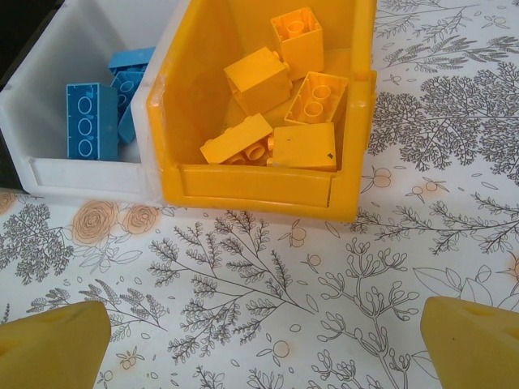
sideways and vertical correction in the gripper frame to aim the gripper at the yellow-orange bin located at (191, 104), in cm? left by 4.6 centimetres; up by 3.7 centimetres
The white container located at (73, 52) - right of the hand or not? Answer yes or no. no
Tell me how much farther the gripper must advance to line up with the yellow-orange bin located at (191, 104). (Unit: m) about 0.145 metres
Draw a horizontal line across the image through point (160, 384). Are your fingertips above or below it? above
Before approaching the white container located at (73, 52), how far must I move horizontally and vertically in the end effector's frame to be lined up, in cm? left by 15.3 centimetres; up by 6.9 centimetres
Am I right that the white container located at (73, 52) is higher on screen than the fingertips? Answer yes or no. yes
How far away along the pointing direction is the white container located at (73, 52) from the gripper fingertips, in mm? about 212 millimetres
